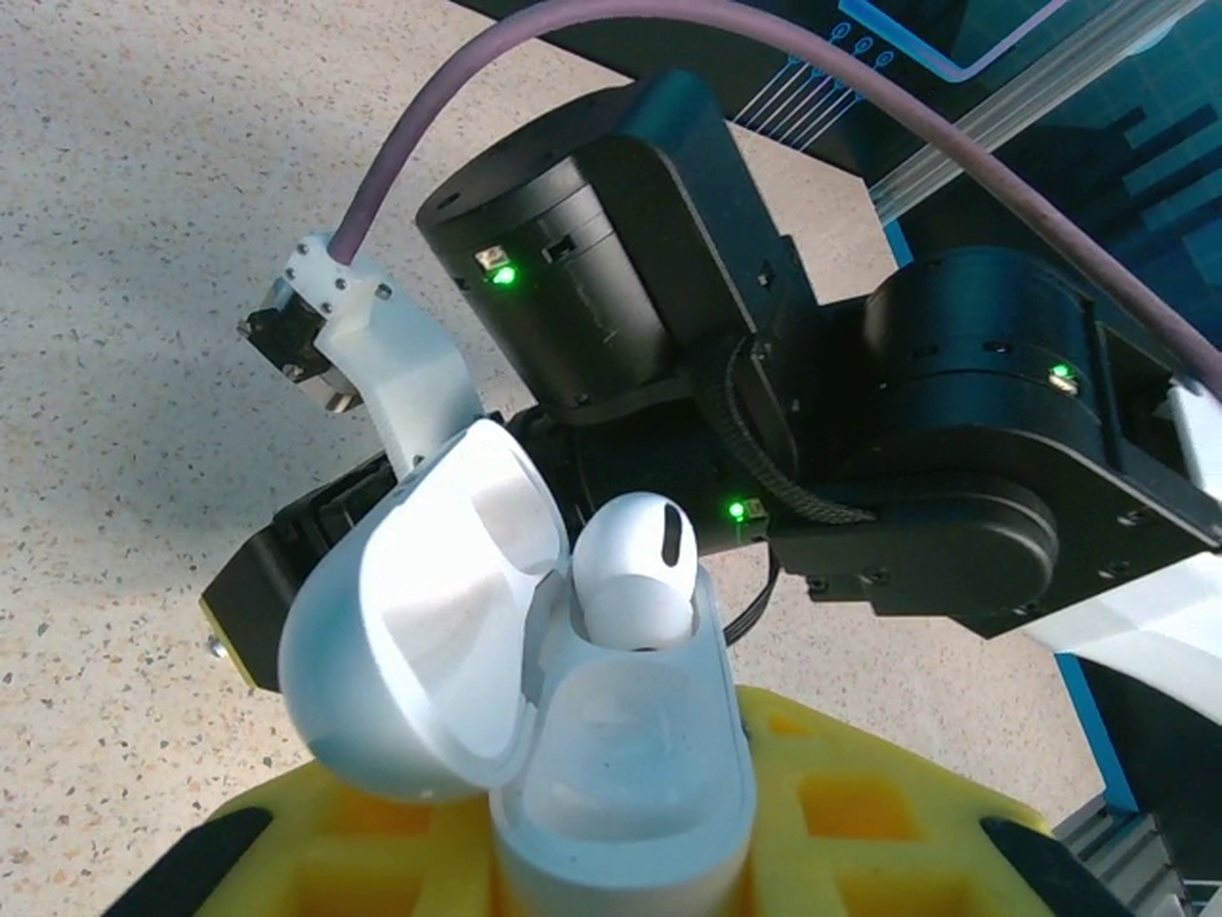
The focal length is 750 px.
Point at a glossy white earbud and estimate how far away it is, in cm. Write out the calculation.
Location: (634, 554)
Edge pixels: (573, 572), (695, 572)
Size in pixels = 695 - 573 = 122 px
True size ≈ 1.4 cm
Distance = focal length × true size / size in pixels = 750 × 1.4 / 122 = 8.6 cm
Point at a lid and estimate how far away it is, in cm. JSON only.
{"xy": [405, 631], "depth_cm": 5.8}
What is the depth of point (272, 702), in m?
0.310
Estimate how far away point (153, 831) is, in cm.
27.0
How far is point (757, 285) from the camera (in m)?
0.166
